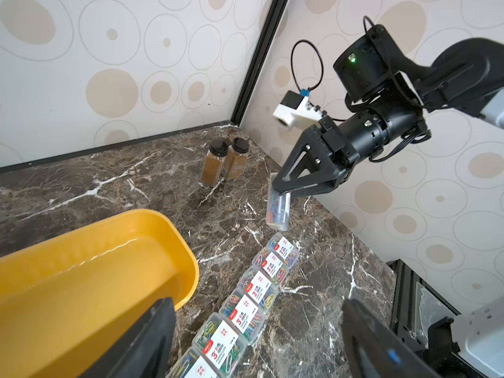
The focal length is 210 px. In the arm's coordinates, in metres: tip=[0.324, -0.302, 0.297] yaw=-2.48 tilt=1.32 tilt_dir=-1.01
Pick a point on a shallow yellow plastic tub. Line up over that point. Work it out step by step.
Shallow yellow plastic tub: at (48, 303)
Spot straight below the gripper: below the picture
Gap right in the picture ≈ -0.180 m
Gap up in the picture ≈ 0.074 m
Picture right, in the arm's axes = (cos(yaw), sin(yaw)) = (cos(-2.48), sin(-2.48)) = (-0.789, -0.614)
Picture up, in the arm's axes = (-sin(yaw), cos(yaw)) = (0.614, -0.789)
Move = gap right × picture right + gap up × picture up = -0.180 × (-0.789, -0.614) + 0.074 × (0.614, -0.789) = (0.187, 0.052) m
New position = tip + move = (0.324, -0.302) + (0.187, 0.052) = (0.511, -0.250) m
Length of the move = √(0.187² + 0.052²) = 0.194 m
Lined up before the move (within 0.02 m)? 0.194 ≥ 0.02, so no
